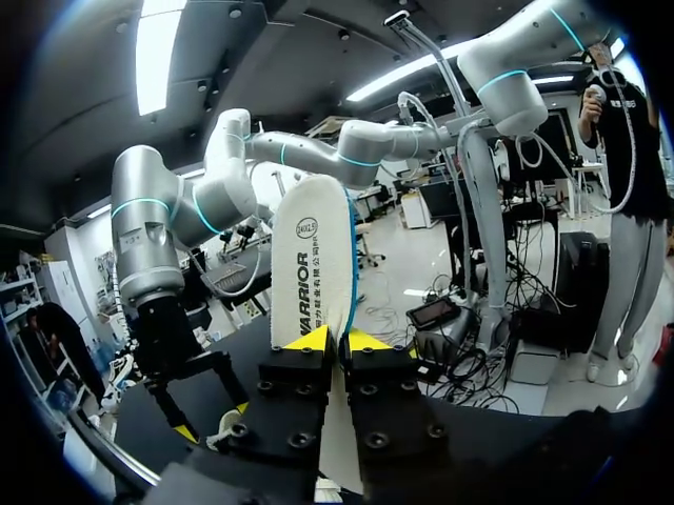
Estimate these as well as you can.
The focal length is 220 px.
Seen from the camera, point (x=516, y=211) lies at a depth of 0.9 meters.
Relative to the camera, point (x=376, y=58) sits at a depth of 2.9 meters.
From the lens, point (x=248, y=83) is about 2.7 meters away.
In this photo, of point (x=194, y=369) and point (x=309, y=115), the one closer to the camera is point (x=194, y=369).
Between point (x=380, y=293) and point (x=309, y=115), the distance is 4.6 meters.
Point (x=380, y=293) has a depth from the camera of 2.2 meters.
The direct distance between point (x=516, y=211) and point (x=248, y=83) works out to 3.9 meters.
